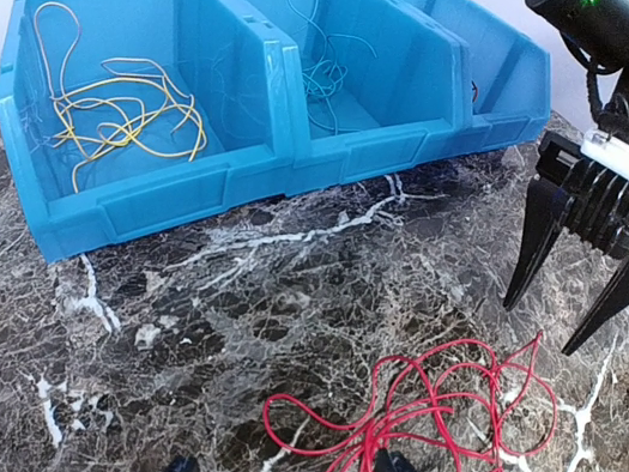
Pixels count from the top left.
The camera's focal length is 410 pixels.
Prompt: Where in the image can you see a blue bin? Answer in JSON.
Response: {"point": [182, 201]}

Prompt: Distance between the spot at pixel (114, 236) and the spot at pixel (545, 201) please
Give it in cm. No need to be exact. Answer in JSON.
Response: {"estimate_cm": 23}

